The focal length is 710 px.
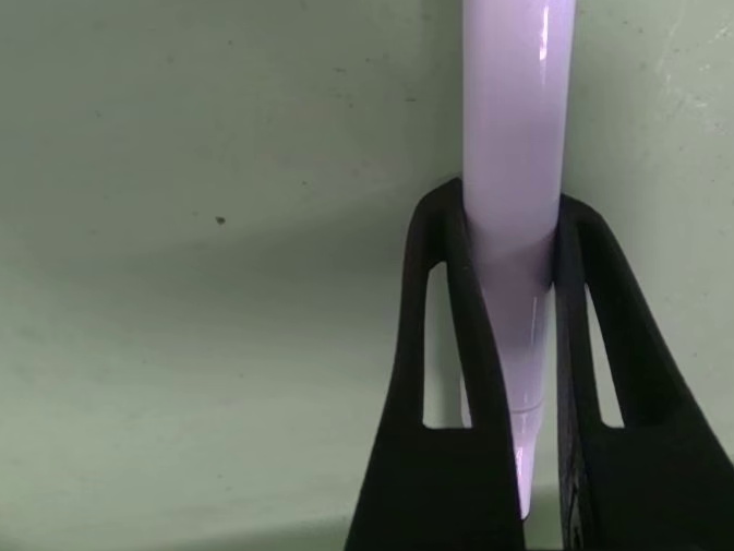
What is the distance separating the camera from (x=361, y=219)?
0.125 metres

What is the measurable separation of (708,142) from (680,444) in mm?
52

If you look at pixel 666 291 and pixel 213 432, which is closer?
pixel 666 291

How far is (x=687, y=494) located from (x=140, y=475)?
0.119m

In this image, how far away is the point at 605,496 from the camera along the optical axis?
8.7 cm

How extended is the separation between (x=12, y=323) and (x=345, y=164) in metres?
0.074

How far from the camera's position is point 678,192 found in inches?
4.59

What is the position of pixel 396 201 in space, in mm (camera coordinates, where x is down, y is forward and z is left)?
(-13, 123, -5)

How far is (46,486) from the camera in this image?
16.7 centimetres

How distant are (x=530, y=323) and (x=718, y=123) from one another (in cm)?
5.6

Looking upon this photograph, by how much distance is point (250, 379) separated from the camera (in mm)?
146

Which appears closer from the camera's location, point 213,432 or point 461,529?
point 461,529

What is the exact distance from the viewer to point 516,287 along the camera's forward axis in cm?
14.1

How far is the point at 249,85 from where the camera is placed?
0.376 ft

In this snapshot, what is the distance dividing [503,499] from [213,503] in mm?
95

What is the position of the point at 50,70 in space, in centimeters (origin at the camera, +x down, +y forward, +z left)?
(-3.3, 11.7, 5.0)

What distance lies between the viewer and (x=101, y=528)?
0.173 m

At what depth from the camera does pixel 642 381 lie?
10.5cm

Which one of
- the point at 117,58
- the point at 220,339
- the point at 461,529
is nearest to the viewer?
the point at 461,529

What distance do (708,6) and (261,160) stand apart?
76 millimetres

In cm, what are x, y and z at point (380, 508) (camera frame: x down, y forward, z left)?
(2.9, 9.1, -0.2)

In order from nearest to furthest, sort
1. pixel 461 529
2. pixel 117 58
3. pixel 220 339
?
pixel 461 529 → pixel 117 58 → pixel 220 339
